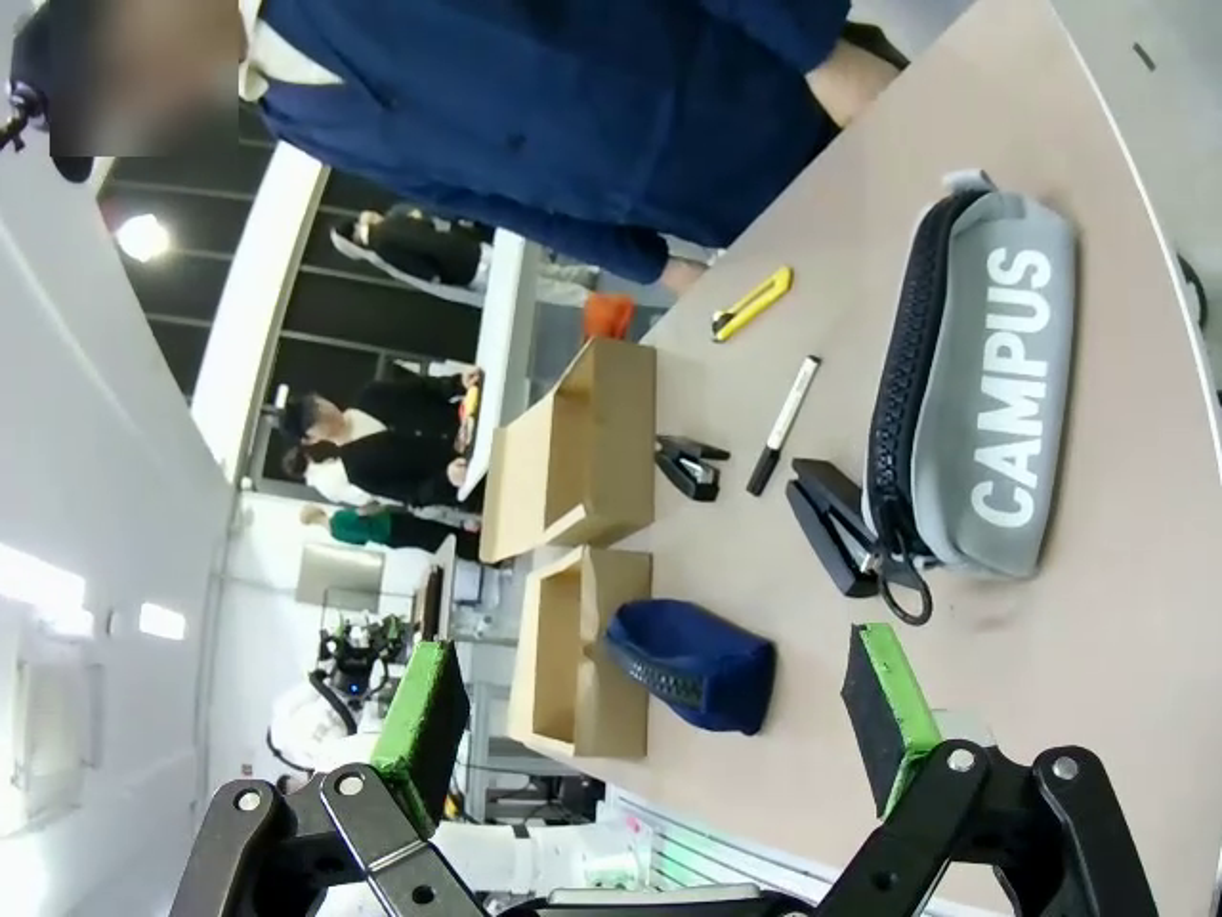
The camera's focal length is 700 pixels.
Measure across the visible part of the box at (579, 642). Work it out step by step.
True size: about 23.4 cm
Opposite edges: (577, 755), (581, 549)
Apparent size = sqrt((581 - 577)^2 + (755 - 549)^2) = 206 px
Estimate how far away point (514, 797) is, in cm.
286.7
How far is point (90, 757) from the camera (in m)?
2.576
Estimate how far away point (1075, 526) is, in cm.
30.5
